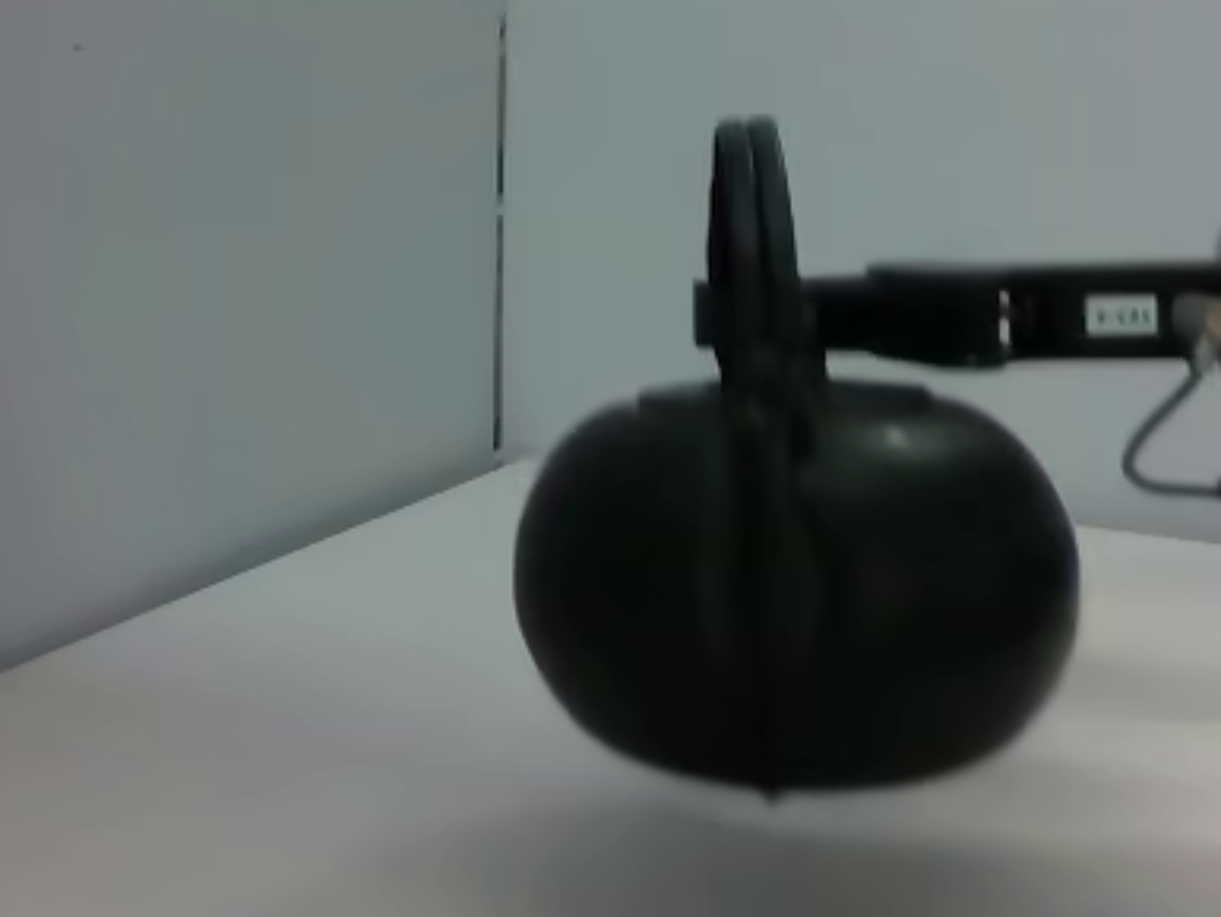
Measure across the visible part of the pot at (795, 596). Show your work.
True size ≈ 10.3 cm
Edges: (548, 682), (921, 389)
Apparent size = √((921 - 548)² + (682 - 389)²) = 474 px
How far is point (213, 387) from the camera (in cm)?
75.1
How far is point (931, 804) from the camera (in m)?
0.533
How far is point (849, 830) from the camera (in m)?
0.516
